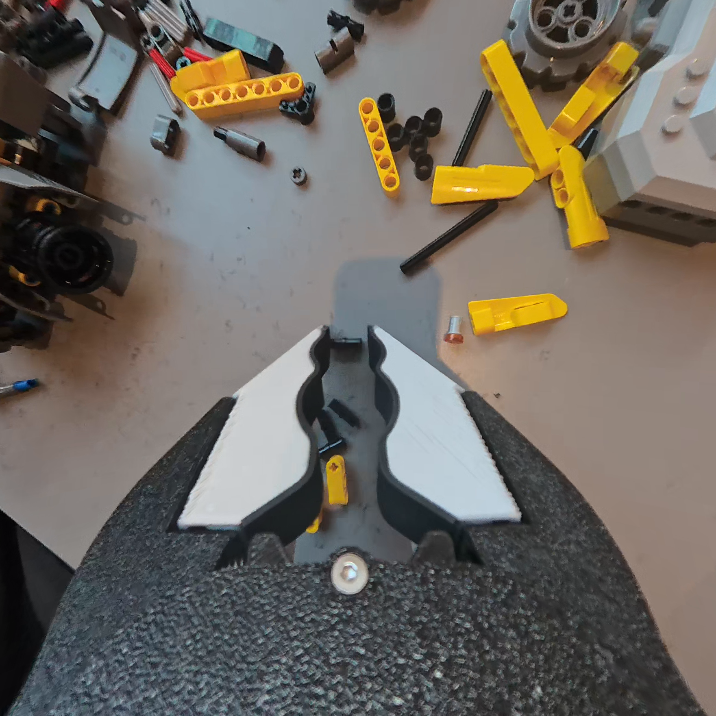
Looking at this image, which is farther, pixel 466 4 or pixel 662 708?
pixel 466 4

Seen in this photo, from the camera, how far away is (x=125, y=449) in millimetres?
179

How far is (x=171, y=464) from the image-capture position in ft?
0.239

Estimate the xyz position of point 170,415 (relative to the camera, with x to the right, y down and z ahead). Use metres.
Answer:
(-0.101, 0.031, 0.173)

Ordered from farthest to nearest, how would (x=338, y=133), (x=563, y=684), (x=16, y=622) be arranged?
(x=16, y=622)
(x=338, y=133)
(x=563, y=684)

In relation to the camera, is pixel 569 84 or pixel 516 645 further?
pixel 569 84

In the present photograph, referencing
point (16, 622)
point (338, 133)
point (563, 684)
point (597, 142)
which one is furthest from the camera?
point (16, 622)

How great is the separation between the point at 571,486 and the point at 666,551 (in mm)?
123

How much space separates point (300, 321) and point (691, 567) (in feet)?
0.660

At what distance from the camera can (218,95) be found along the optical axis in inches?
5.89

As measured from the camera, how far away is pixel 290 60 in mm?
151

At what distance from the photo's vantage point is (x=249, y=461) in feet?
0.243

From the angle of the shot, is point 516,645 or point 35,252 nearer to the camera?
point 516,645

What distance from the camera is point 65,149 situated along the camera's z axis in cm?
17.0

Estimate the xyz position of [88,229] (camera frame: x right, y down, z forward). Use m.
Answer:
(-0.119, -0.056, 0.143)

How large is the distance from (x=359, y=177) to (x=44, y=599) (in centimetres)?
45.5

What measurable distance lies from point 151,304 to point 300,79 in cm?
12.7

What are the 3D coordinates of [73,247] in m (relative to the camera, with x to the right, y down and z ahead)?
(-0.127, -0.049, 0.144)

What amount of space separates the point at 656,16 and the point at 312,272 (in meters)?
0.145

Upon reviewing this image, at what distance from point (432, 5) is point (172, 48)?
117 mm

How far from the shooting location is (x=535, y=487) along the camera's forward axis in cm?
7.0

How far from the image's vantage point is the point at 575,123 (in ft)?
0.432

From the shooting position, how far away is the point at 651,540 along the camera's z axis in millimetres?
142
